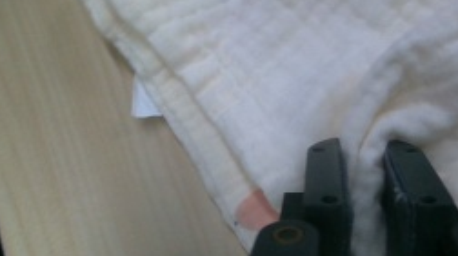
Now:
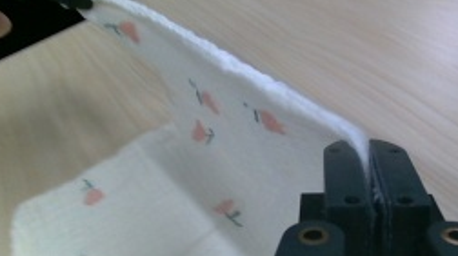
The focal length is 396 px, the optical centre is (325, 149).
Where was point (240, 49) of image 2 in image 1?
out of view
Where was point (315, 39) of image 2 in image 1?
out of view
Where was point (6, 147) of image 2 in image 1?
out of view
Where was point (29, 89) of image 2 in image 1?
out of view
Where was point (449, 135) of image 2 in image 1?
out of view
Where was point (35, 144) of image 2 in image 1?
out of view
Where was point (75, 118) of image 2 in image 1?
out of view
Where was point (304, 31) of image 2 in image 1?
out of view
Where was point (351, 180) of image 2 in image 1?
on the gripper
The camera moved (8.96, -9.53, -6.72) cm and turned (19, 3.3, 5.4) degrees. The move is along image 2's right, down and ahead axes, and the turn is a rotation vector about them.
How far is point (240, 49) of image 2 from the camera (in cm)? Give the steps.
Match in image 1: out of view, so can't triangulate
Depth by eye ≈ 39.5 cm
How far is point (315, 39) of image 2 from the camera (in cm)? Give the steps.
Match in image 1: out of view, so can't triangulate
Depth by eye ≈ 38.4 cm
